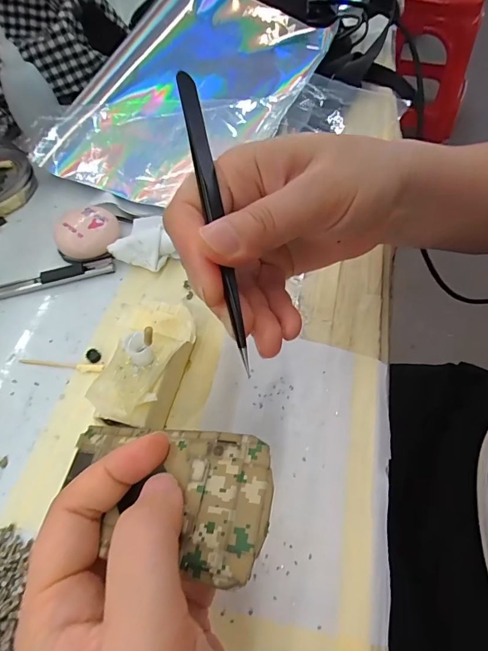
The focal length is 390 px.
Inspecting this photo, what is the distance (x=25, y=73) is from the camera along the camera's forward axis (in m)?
0.360

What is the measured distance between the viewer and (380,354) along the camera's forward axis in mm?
258

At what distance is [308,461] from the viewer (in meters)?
0.221

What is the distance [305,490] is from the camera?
0.213 metres

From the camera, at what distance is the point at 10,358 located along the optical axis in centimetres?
26.5

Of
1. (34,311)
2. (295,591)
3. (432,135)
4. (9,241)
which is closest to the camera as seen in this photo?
(295,591)

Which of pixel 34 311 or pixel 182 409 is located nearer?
pixel 182 409

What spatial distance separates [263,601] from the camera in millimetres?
184

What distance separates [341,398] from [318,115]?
0.813ft

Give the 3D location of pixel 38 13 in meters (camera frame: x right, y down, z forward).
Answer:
(-0.204, -0.308, 0.394)

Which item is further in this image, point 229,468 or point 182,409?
point 182,409

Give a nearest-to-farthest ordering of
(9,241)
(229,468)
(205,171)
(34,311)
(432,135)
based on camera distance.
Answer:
(229,468) → (205,171) → (34,311) → (9,241) → (432,135)

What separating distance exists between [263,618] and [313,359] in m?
0.140

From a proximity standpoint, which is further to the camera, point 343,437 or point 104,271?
point 104,271

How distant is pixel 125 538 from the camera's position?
11.2 cm

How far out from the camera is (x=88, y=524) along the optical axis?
0.470 ft

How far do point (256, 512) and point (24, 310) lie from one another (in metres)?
0.238

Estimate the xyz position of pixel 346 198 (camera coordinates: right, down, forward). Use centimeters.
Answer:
(4.1, -5.1, 16.0)

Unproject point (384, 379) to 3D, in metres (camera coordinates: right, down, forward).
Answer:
(0.089, 0.035, 0.249)

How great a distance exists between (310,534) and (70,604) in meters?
0.121

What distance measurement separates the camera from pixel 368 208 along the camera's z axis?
0.170m

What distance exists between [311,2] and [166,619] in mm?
590

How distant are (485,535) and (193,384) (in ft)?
0.776
